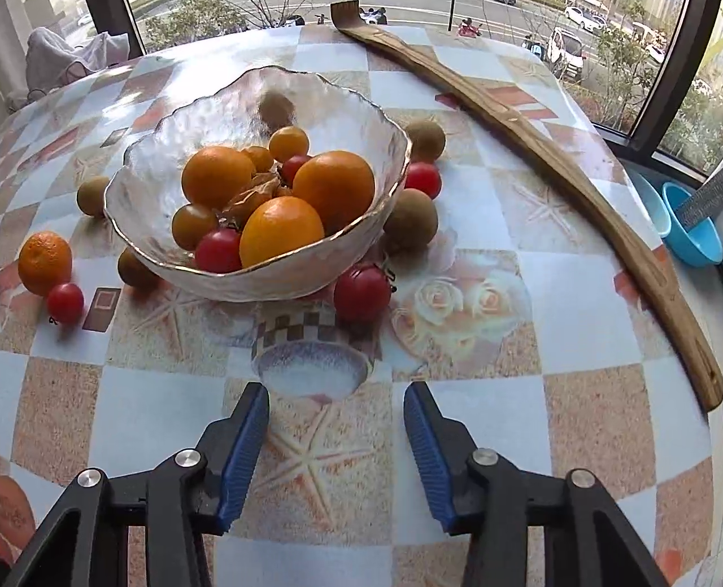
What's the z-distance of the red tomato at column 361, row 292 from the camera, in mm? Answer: The depth is 129 millimeters.
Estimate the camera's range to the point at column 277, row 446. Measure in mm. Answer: It's roughly 117 millimeters from the lens.
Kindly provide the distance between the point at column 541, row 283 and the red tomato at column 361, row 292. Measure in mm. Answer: My estimate is 92 millimeters.
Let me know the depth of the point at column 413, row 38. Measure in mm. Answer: The depth is 281 millimeters.
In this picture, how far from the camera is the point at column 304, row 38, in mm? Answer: Approximately 282 millimeters.
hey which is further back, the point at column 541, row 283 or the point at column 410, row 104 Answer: The point at column 410, row 104, I'd say.
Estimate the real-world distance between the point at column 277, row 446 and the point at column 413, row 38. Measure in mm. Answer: That's roughly 366 millimeters.
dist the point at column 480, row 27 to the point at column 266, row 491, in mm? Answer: Around 3845 millimeters, point to point.
